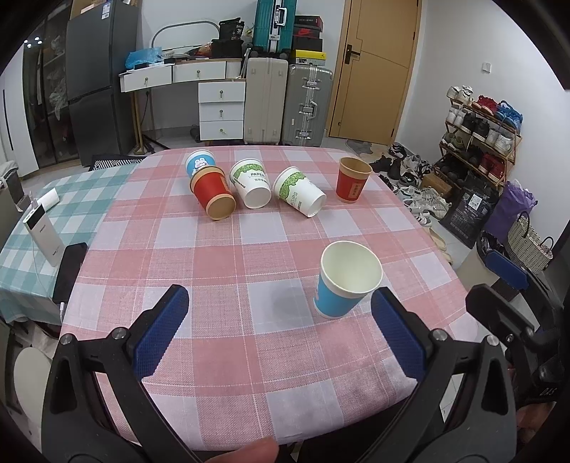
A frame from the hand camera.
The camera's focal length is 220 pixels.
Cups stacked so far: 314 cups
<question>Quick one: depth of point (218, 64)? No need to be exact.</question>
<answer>About 4 ft</answer>
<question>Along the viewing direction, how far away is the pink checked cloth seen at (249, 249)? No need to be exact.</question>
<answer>About 1 ft</answer>
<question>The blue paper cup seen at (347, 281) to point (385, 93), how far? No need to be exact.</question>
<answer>About 10 ft</answer>
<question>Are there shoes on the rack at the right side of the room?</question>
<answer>Yes, there are.</answer>
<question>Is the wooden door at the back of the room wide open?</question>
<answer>No, the wooden door is shut.</answer>
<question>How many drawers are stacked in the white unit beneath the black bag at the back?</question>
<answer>Three drawers</answer>
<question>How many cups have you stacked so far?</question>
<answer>314 cups</answer>
